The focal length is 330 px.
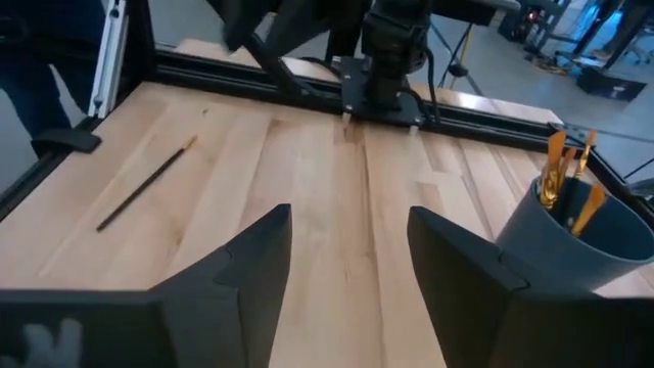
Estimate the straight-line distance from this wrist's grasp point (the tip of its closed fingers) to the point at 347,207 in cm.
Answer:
26.4

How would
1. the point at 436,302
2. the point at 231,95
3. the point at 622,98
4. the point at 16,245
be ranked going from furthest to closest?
the point at 622,98, the point at 231,95, the point at 16,245, the point at 436,302

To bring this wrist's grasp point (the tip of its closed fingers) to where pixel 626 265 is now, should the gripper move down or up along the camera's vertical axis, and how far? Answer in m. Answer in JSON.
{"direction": "down", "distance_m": 0.033}

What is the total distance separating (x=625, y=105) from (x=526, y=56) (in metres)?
1.20

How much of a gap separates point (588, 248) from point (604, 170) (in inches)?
16.31

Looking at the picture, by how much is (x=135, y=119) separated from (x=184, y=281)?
1.412 feet

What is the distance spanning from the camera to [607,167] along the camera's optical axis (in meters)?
0.52

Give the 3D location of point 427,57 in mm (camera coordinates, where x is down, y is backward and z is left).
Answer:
(-193, -497, -156)

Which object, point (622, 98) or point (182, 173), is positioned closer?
point (182, 173)

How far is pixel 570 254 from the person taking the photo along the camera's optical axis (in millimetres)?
221

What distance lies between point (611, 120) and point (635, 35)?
1233 mm

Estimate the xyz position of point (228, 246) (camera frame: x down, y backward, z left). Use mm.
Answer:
(14, -73, 21)

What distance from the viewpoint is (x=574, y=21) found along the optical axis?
4034 mm

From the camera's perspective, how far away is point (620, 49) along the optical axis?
11.764ft

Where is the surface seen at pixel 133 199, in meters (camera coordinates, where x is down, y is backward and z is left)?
(0.014, -0.325, 0.189)

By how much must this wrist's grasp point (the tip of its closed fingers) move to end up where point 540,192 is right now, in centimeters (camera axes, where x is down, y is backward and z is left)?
(-1.3, -12.9, -14.6)

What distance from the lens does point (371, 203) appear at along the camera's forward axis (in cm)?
38.4

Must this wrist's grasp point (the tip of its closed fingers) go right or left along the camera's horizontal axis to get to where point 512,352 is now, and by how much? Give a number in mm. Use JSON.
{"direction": "right", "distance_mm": 23}

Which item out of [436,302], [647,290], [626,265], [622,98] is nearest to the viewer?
[436,302]

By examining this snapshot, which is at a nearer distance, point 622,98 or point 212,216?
point 212,216

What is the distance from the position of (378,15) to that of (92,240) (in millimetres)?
416

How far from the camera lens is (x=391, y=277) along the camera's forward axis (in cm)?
31.5

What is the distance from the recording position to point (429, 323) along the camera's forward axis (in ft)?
0.94

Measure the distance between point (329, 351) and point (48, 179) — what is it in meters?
0.32

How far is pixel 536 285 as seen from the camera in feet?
0.20

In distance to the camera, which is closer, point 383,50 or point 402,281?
point 402,281

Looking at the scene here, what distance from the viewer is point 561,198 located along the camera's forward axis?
0.848 ft
